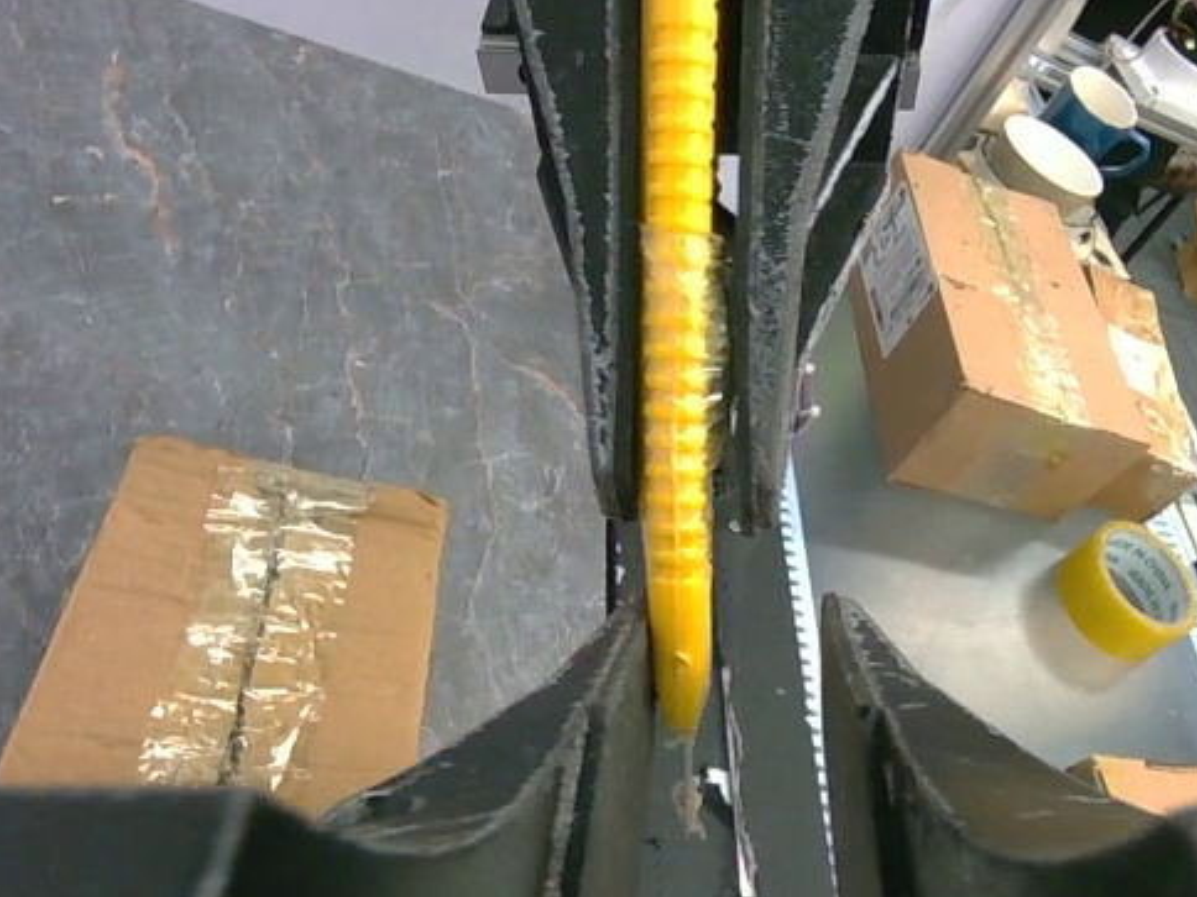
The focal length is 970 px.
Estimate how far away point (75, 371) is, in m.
0.489
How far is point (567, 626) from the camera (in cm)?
52.8
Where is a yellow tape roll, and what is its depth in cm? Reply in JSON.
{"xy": [1124, 586], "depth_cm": 69.2}
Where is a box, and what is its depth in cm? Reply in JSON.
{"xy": [241, 643], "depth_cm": 31.5}
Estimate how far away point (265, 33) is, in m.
0.698
